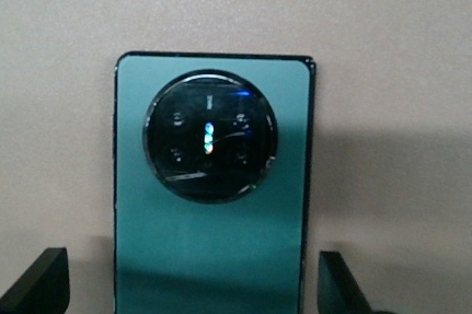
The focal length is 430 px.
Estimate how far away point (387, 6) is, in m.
0.15
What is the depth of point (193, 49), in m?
0.16
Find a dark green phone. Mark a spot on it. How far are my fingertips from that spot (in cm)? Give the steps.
Where the fingertips would meet: pixel (197, 260), depth ≈ 16.4 cm
Dark green phone: pixel (213, 216), depth ≈ 15.2 cm
Forward = object depth − fingertip depth = 15.2 − 16.4 = -1.2 cm
Right of the fingertips ≈ 0.6 cm
Down from the fingertips ≈ -2.1 cm
Straight-line distance = √(forward² + right² + down²) = √((-1.2)² + 0.6² + (-2.1)²) = 2.5 cm
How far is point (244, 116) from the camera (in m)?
0.14
